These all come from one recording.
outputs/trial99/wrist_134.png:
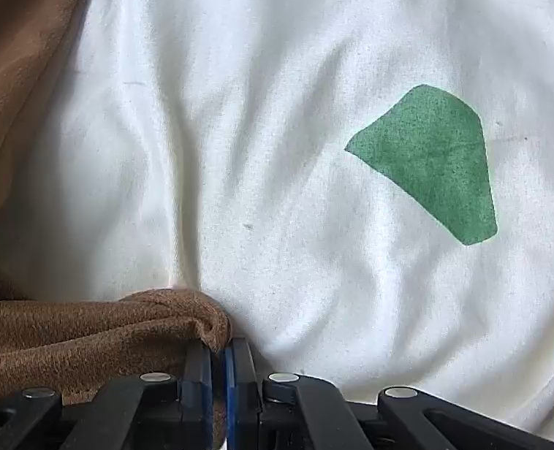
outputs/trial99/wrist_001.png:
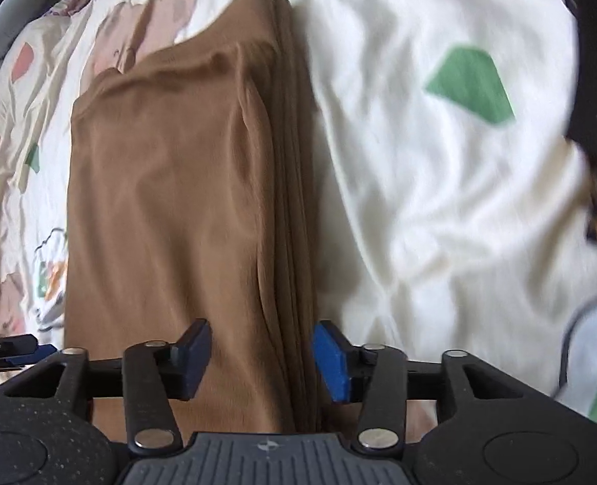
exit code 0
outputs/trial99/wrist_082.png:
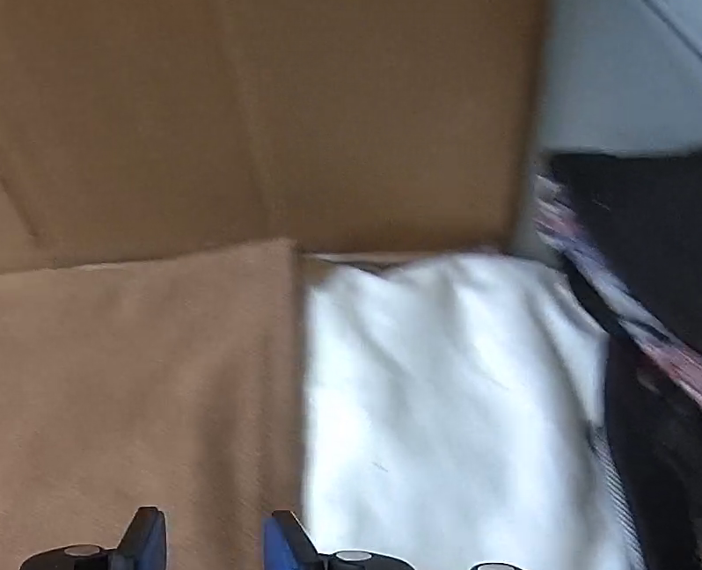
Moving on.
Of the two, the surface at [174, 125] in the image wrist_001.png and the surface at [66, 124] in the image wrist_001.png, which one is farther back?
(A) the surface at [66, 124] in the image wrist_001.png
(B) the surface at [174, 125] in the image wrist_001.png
(A)

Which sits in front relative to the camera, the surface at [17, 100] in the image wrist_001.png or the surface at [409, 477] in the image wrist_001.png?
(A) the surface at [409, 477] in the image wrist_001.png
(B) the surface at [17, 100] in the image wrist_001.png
(A)

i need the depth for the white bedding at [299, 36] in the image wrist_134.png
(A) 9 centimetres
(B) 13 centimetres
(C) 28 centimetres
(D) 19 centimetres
(D)

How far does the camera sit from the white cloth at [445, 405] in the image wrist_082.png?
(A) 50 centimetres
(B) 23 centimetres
(B)

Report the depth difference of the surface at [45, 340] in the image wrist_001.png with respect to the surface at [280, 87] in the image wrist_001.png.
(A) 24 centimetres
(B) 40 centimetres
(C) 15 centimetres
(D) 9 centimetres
(C)

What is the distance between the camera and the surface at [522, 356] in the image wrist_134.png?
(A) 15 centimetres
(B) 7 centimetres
(A)

